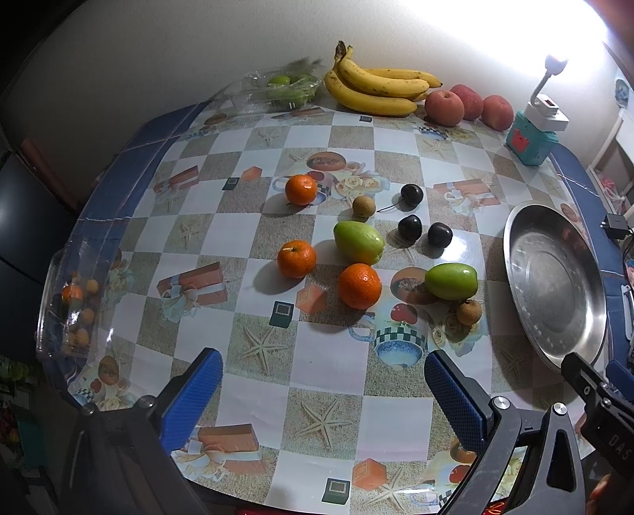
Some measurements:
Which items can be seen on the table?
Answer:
There are bananas, reddish round fruits, orange fruits, green oval fruits, dark round fruits, small brown fruits, clear plastic containers, a metal pan and a teal and white object.
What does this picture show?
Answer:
It shows robot grippers in front of a table with a patterned tablecloth, where various fruits are laid out beside an empty metal pan.
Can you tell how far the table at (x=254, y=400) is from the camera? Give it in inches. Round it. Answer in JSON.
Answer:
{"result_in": 8}
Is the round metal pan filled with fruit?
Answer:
No, the metal pan is empty.
